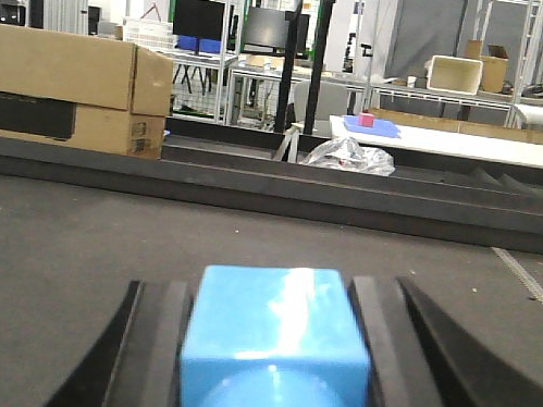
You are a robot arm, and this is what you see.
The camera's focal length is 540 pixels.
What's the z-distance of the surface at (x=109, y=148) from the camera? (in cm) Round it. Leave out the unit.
106
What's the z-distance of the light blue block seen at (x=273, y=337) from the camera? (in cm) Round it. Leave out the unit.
9
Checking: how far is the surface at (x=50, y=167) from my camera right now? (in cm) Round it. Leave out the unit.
105
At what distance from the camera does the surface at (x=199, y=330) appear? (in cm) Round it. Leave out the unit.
9
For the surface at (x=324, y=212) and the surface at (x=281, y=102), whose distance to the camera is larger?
surface at (x=281, y=102)
